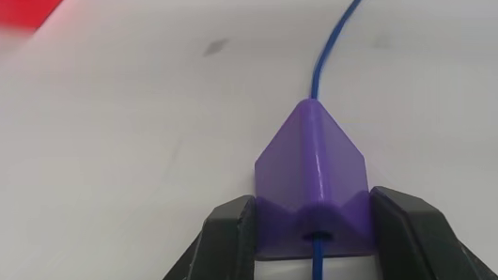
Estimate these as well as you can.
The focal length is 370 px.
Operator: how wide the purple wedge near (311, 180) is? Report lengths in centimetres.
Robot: 3.0 centimeters
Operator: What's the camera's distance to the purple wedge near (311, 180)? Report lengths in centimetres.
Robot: 8.1 centimeters
